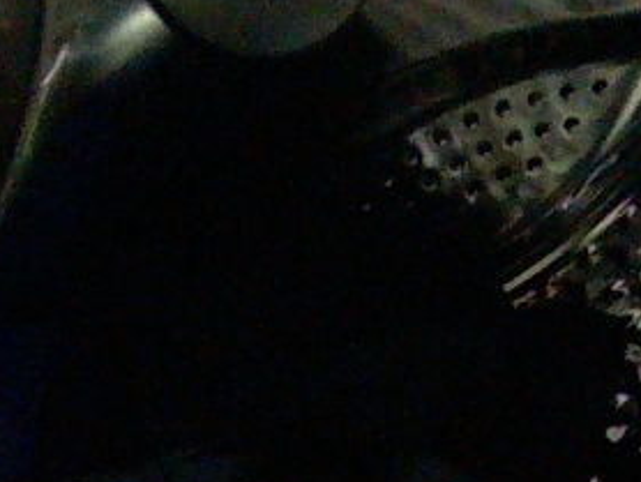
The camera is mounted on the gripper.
1. What's the camera depth reading for the spot at pixel (x=434, y=418)?
Its depth is about 380 mm.
2. Does the spot at pixel (x=455, y=93) lie beyond 300 mm of the camera? Write 1 for yes and 0 for no.
1
3. Estimate the camera's range to the spot at pixel (x=335, y=460).
I'd say 346 mm.
4. Can you tell if the spot at pixel (x=270, y=478) is closer to the camera than the spot at pixel (x=10, y=21)? Write 1 for yes and 0 for no.
1
5. Given the spot at pixel (x=379, y=441) and the spot at pixel (x=95, y=70), return the one closer to the camera.
The spot at pixel (x=379, y=441), by the look of it.
